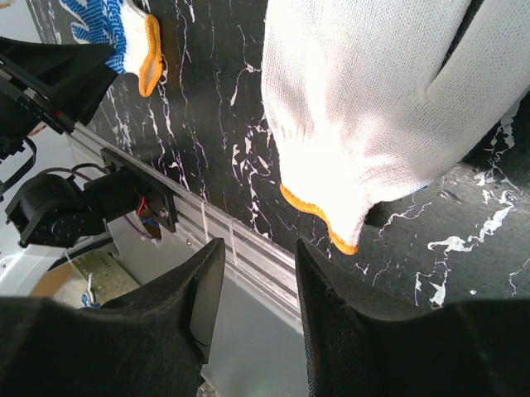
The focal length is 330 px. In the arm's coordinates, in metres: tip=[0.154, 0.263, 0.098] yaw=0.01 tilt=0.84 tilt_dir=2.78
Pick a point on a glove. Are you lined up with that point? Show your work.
Glove: at (370, 117)
Spot straight below the gripper: (346, 191)
Gap right in the image: about 0.000 m
Gap up in the image: about 0.041 m
Image right, in the arm's axes = (cos(yaw), sin(yaw)) = (cos(0.01), sin(0.01)) = (1.000, 0.010)
Image up, in the arm's axes = (-sin(yaw), cos(yaw)) = (-0.010, 1.000)
Move = gap right * image right + gap up * image up = 0.000 * (1.000, 0.010) + 0.041 * (-0.010, 1.000) = (0.000, 0.041) m
New position = tip + move = (0.154, 0.263) + (0.000, 0.041) = (0.154, 0.304) m
Distance to move = sqrt(0.000^2 + 0.041^2) = 0.041 m
Lined up (within 0.02 m)? 0.041 >= 0.02, so no
